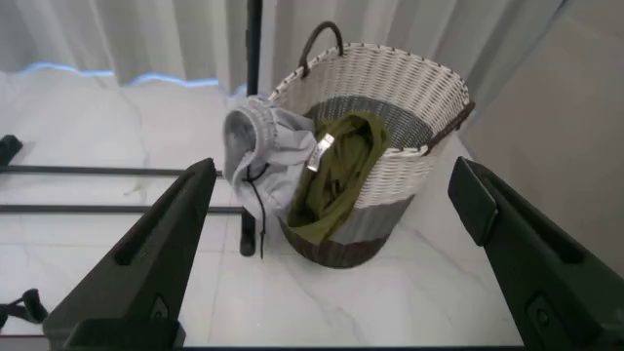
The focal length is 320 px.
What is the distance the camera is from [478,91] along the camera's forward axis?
4.791 feet

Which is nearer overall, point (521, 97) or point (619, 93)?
point (619, 93)

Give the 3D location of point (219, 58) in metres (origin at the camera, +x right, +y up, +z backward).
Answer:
(-0.364, 0.475, -1.275)

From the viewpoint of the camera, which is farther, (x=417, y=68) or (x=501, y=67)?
(x=501, y=67)

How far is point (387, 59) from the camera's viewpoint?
31.05 inches

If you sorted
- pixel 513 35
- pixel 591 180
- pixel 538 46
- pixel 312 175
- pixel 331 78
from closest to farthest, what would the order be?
pixel 312 175
pixel 331 78
pixel 591 180
pixel 538 46
pixel 513 35

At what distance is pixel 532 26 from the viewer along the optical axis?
1.201m

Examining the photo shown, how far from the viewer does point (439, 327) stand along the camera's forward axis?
0.784 m

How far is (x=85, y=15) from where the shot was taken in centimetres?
115.7

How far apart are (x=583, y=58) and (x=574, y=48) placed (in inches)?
2.10

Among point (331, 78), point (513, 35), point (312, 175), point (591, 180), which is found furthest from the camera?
point (513, 35)

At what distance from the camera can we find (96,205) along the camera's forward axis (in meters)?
0.867

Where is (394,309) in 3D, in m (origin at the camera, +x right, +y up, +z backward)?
(0.215, -0.339, -0.798)

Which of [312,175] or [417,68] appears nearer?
[312,175]

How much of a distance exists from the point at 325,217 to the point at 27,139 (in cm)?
106.1

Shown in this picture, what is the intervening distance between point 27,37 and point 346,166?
146.2 centimetres

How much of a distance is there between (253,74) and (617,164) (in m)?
0.960

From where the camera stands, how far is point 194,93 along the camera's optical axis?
4.271ft

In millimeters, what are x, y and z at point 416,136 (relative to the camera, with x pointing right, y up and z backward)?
(300, 110, -883)

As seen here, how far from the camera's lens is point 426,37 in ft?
4.132

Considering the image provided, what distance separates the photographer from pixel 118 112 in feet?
3.759

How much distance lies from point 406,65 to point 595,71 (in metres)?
0.587

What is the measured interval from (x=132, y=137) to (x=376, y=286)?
91.6 centimetres
